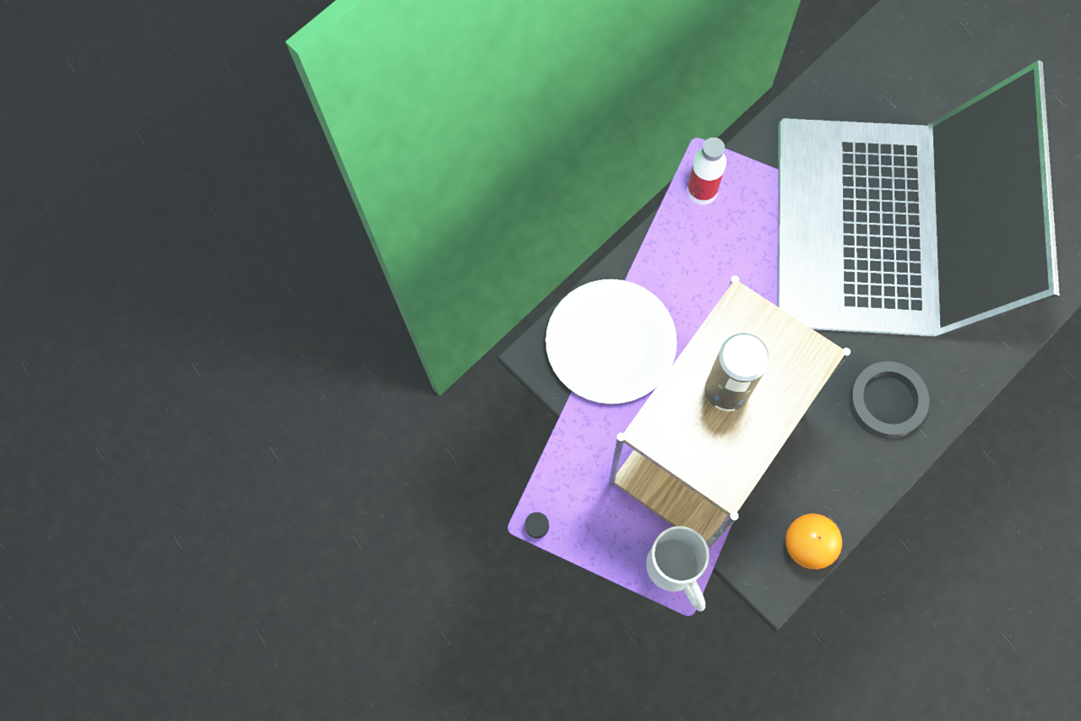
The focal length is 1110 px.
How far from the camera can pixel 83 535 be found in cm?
237.3

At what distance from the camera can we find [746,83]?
97.14 inches

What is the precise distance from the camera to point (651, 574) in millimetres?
1474

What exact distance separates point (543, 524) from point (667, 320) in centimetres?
34.3

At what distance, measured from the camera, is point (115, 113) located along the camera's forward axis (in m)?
2.67

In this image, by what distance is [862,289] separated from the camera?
1.61 meters

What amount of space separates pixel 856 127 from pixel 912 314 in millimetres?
305

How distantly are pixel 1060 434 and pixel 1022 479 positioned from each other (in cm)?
13.4

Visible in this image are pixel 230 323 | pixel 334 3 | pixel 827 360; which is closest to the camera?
pixel 334 3

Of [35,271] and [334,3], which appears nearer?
[334,3]

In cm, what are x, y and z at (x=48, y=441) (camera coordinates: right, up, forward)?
(-107.6, -17.6, 243.6)

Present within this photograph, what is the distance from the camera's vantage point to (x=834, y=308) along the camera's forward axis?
1.60 m

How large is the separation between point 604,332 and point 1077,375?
4.458 ft

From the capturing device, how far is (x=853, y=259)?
161.9cm

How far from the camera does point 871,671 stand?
2.26 meters

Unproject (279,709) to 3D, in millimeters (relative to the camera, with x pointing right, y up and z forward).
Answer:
(-531, -709, 2260)

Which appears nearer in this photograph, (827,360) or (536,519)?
(827,360)
